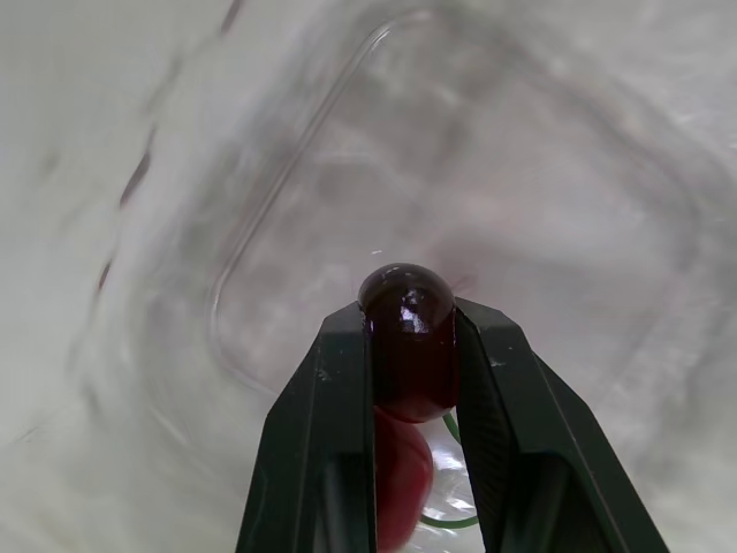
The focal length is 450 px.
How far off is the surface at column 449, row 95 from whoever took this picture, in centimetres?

~10.6 centimetres

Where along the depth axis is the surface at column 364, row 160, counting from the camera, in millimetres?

~108 millimetres

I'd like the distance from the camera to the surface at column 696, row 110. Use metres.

~0.107 metres

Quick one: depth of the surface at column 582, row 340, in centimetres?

~11.6 centimetres

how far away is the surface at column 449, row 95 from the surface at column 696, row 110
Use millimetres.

~59 millimetres

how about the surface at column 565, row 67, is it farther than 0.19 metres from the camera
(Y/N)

N

